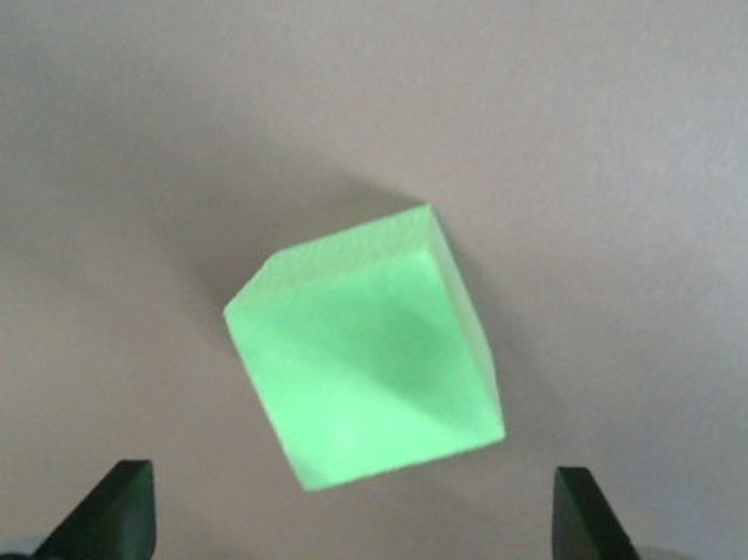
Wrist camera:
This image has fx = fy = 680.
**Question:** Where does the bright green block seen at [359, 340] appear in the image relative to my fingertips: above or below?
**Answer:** The bright green block seen at [359, 340] appears above the fingertips in the image.

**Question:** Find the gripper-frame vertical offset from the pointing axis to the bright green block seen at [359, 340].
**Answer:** Go 1.4 in up.

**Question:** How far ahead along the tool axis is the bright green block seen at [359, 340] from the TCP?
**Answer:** About 0.8 in, forward only.

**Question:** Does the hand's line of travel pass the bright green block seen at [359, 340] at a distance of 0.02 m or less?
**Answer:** no

